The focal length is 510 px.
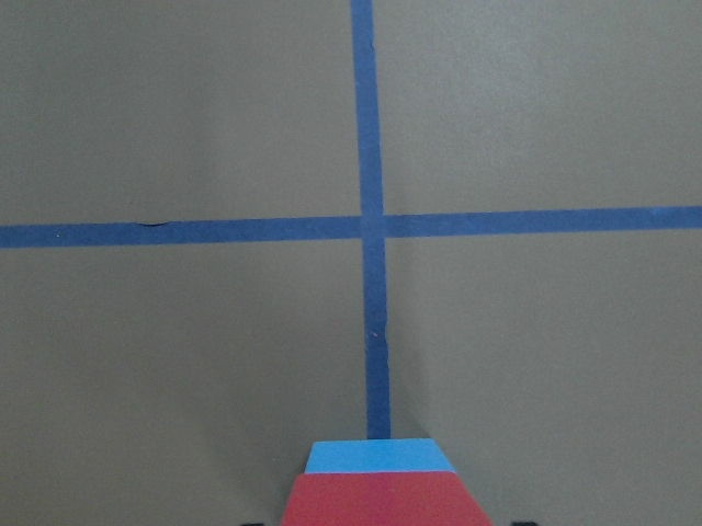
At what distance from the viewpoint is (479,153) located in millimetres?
225

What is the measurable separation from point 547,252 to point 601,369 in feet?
0.178

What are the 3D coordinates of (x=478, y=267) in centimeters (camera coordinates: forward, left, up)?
(22.0, -5.5, -0.1)

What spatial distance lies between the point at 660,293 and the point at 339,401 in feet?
0.477

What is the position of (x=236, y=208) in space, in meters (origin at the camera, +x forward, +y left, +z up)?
(0.222, 0.050, 0.025)

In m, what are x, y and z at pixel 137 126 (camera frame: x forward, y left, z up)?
(0.226, 0.095, 0.062)

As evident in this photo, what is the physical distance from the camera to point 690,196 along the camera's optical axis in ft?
0.730

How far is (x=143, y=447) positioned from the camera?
21.2cm

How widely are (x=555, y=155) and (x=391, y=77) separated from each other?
0.081m

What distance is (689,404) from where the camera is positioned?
0.701 feet

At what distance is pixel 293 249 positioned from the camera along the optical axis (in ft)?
0.724

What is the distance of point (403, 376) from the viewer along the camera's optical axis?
215 millimetres

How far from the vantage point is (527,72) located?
0.749 feet

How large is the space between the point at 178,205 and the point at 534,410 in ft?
0.578

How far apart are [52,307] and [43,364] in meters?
0.024

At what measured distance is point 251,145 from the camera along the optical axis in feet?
0.739

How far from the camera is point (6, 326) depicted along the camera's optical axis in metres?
0.218

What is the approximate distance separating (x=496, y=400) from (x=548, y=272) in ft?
0.195
